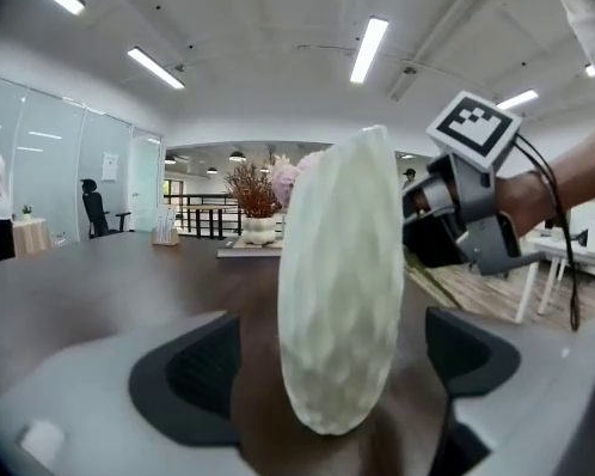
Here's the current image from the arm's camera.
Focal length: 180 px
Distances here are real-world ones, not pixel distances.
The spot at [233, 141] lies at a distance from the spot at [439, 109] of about 4.77 m.
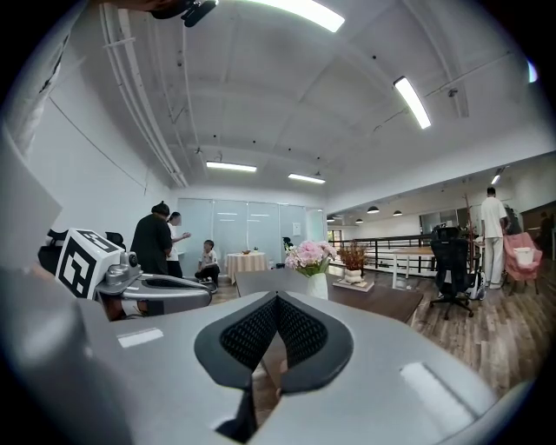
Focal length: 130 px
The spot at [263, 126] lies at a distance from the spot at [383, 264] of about 4.85 m.
